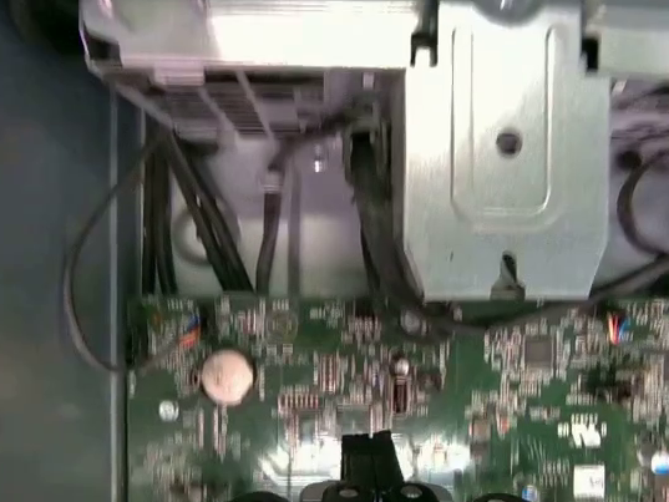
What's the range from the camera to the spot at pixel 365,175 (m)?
0.129 m

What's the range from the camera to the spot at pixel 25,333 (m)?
0.133 m

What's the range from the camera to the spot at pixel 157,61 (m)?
0.113 m

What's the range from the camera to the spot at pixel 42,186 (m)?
0.140 m

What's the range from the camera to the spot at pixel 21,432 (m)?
0.131 m

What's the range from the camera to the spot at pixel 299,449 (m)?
0.195 m

